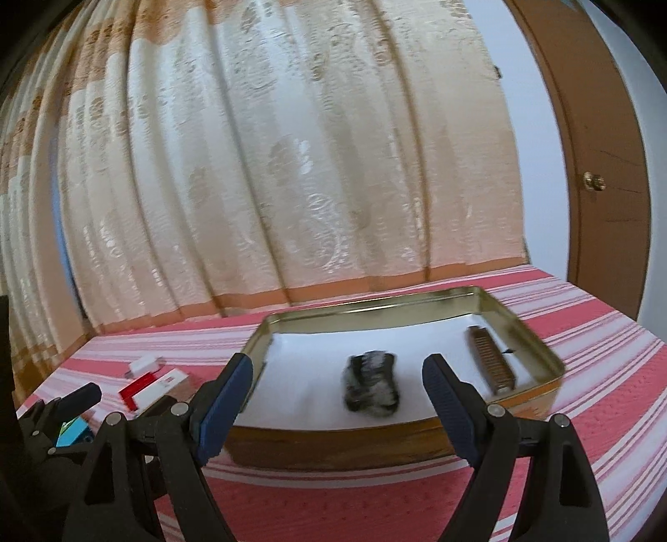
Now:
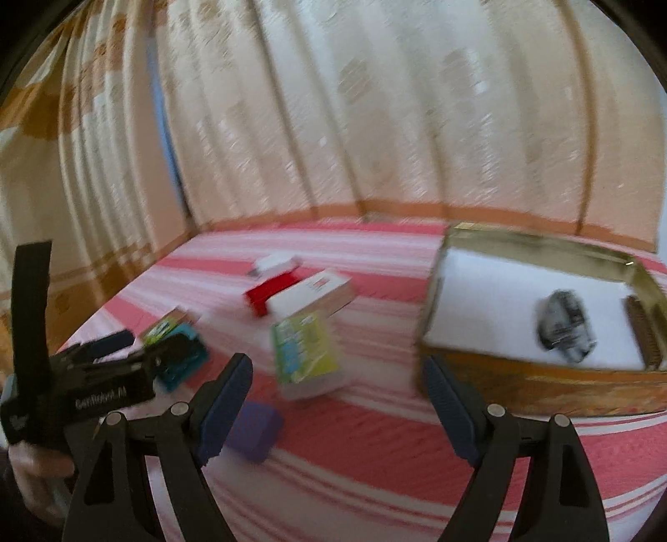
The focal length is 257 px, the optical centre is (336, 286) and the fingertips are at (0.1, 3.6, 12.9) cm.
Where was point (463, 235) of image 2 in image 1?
[274, 322]
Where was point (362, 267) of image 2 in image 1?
[210, 360]
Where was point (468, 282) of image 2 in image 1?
[290, 362]
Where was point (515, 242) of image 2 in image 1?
[338, 314]
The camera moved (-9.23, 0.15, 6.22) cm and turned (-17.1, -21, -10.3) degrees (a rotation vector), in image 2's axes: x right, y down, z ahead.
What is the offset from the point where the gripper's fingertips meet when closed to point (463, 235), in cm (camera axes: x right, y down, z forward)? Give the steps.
In image 1: (274, 322)
Lens distortion: too large to triangulate
Estimated depth ≈ 27.2 cm
Right of the camera ≈ 15.0 cm
Down from the camera ≈ -6.1 cm
From the fingertips = (right, down, depth) − fingertips = (15.0, -6.1, 27.2) − (0.1, 3.6, 12.9) = (14.9, -9.7, 14.3) cm
Between the fingers? no
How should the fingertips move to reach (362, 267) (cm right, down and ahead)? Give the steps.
In image 1: (210, 360)
Lens distortion: too large to triangulate
Estimated depth ≈ 32.7 cm
Right of the camera = (x − centre x) × depth ÷ focal length = (362 − 336) × 32.7 ÷ 257 = 3.3 cm
Down from the camera = (y − centre y) × depth ÷ focal length = (267 − 286) × 32.7 ÷ 257 = -2.4 cm
From the fingertips = (right, down, depth) − fingertips = (3.3, -2.4, 32.7) − (0.1, 3.6, 12.9) = (3.2, -6.0, 19.8) cm
Between the fingers? no
